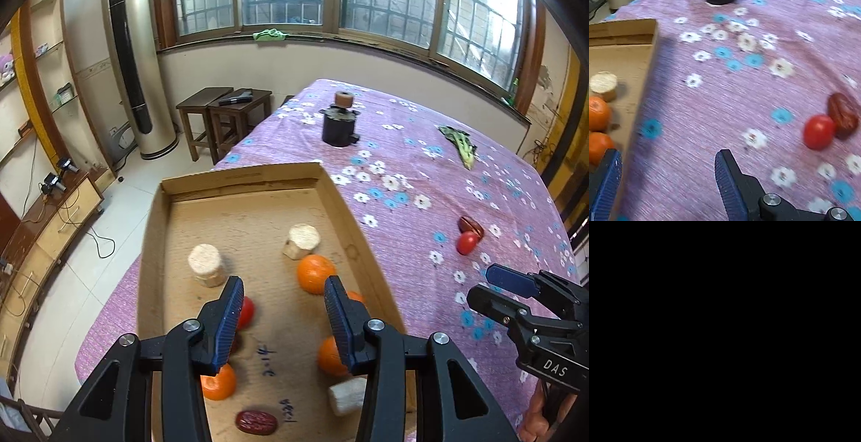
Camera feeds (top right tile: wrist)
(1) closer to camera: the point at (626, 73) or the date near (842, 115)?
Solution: The date near (842, 115) is nearer the lens.
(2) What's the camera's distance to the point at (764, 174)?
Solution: 19.9 cm, roughly.
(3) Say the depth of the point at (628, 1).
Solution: The depth is 174.9 cm.
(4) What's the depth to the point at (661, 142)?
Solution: It's roughly 22.1 cm from the lens.
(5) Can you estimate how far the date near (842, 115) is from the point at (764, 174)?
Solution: approx 8.7 cm
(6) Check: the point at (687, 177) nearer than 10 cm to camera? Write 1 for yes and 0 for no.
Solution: 0
